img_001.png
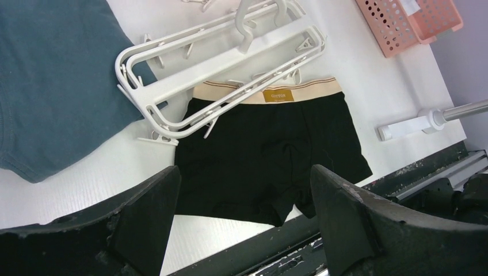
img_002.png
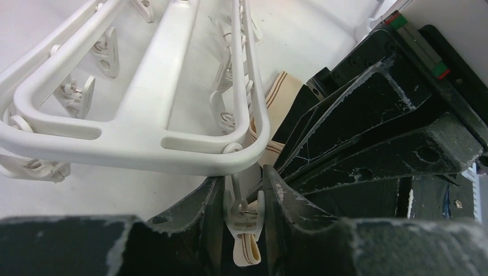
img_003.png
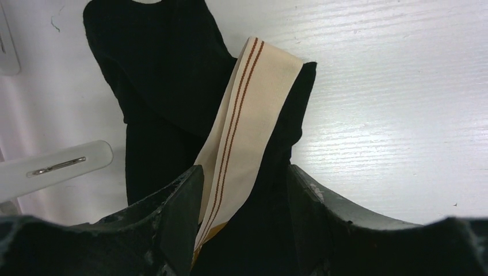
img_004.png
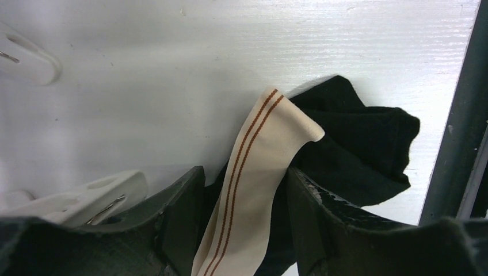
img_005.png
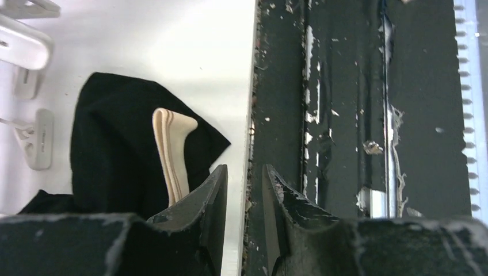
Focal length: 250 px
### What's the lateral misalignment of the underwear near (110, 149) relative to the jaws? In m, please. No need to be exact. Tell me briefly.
For the underwear near (110, 149): 0.10 m to the left.

